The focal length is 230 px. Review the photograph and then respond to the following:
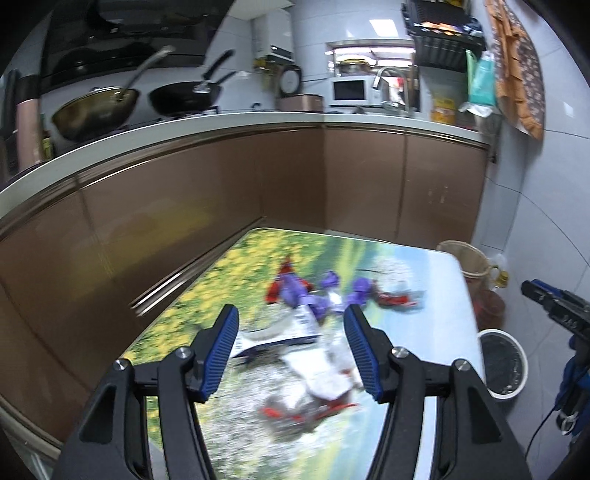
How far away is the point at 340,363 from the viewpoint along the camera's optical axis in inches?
10.73

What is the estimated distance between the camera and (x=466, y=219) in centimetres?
93.6

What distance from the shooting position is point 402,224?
1.159 m

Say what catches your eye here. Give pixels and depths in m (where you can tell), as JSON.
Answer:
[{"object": "window", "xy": [368, 55]}, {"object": "wrappers", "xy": [313, 332], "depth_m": 0.301}]

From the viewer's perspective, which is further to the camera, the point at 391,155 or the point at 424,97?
the point at 424,97

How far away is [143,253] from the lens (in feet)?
1.496

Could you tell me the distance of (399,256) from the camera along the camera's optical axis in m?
0.501

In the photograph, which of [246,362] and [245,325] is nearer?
[246,362]

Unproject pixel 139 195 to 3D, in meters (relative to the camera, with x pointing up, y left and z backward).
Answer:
(0.120, 0.340, -0.414)

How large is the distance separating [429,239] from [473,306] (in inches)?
21.20

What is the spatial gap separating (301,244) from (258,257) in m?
0.116

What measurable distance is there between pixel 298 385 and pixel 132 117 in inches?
45.54

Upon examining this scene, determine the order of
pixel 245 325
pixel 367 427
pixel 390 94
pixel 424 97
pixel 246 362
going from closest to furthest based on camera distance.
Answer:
pixel 367 427 → pixel 246 362 → pixel 245 325 → pixel 424 97 → pixel 390 94

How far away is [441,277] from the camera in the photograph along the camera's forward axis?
1.369 ft

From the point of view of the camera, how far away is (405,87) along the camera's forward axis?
1127 millimetres

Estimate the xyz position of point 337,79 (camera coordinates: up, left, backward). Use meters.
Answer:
(1.284, -0.349, -1.347)

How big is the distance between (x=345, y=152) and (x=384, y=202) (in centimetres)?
34.8

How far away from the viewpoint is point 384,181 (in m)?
1.100
